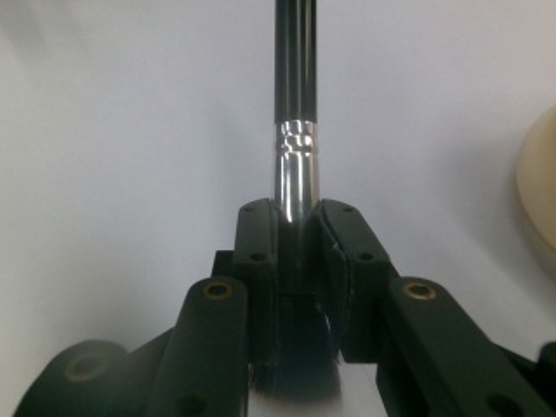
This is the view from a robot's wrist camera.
Prompt: How far does the camera sit from point (122, 330)?
Response: Around 6.3 inches.

Prompt: How far does the camera sit from point (461, 237)?
Response: Around 6.9 inches.

Prompt: How far does the camera sit from point (225, 223)?
Response: Around 7.2 inches.

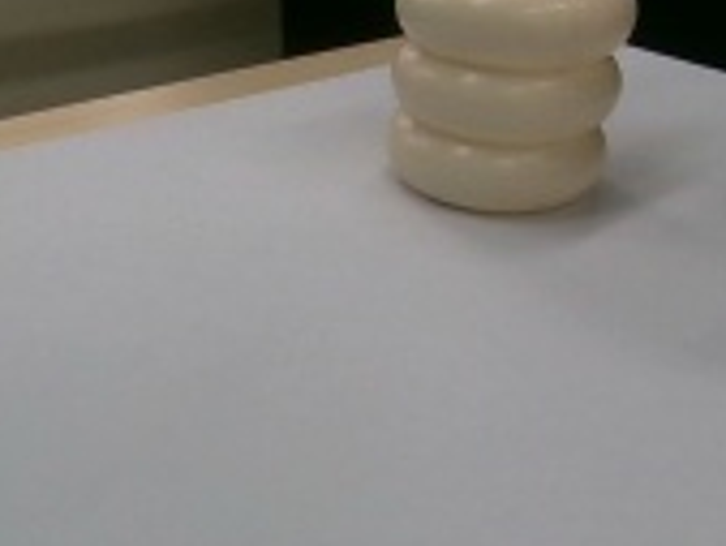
Prompt: How far does the camera sit from point (277, 358)?
Response: Around 12.5 inches.

Prompt: How far does the camera sit from point (307, 27)?
Response: Around 63.4 inches.

Prompt: How far does the camera sit from point (225, 401)?
Response: Around 11.6 inches.

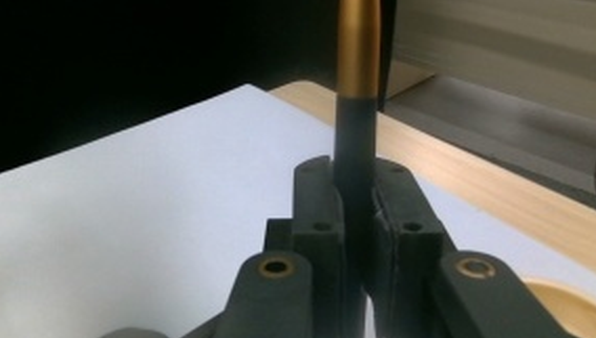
Prompt: How far does the camera sit from point (502, 252)?
Response: Around 14.5 inches.

Prompt: How far does the camera sit from point (462, 49)?
Response: Around 62.4 inches.

Prompt: How far does the camera sit from point (567, 32)?
Response: Around 51.2 inches.

